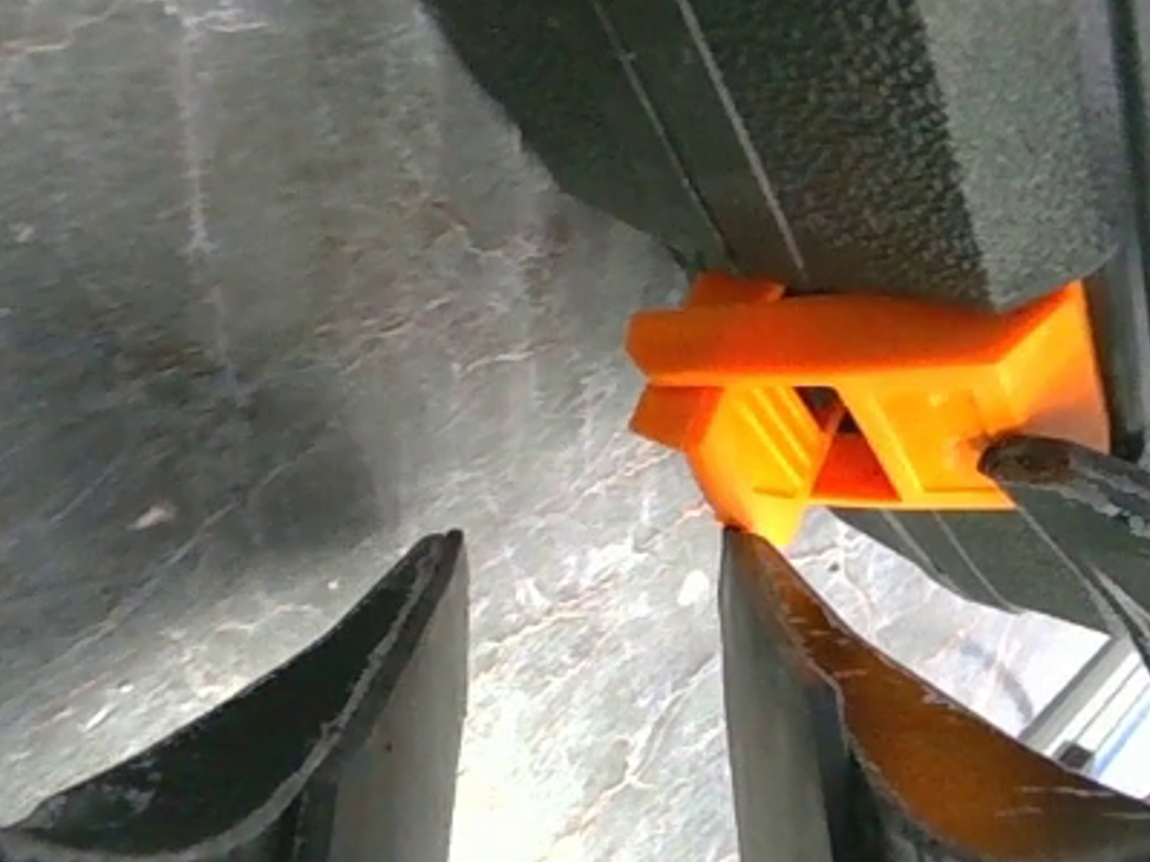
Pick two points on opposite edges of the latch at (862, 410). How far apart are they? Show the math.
Real size: about 5.2 cm
Opposite edges: (635, 410), (1105, 410)
Size in the image = 1105 - 635 = 470 px
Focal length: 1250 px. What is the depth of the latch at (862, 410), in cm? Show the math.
Depth = focal length * real size / size in the image = 1250 * 5.2 / 470 = 13.8 cm
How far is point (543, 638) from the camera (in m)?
0.19
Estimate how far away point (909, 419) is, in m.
0.13
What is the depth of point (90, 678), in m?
0.12
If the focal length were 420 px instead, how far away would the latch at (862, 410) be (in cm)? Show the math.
Depth = focal length * real size / size in the image = 420 * 5.2 / 470 = 4.6 cm
